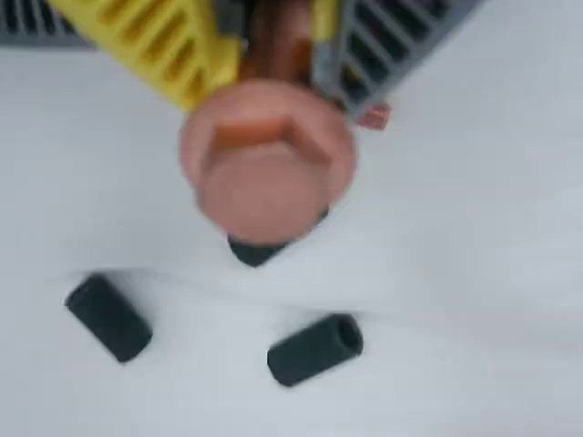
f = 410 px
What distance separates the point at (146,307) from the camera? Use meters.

It's roughly 0.238 m from the lens.

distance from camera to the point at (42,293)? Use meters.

Somewhere near 0.239 m.

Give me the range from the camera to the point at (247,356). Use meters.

About 0.232 m from the camera.

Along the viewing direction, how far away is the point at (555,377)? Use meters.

The point at (555,377) sits about 0.217 m away.

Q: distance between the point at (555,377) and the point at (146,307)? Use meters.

approx 0.225 m

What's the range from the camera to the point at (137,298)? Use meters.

It's roughly 0.239 m from the lens.

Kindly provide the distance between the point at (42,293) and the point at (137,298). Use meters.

About 0.054 m apart.

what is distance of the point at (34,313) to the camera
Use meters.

Close to 0.239 m.

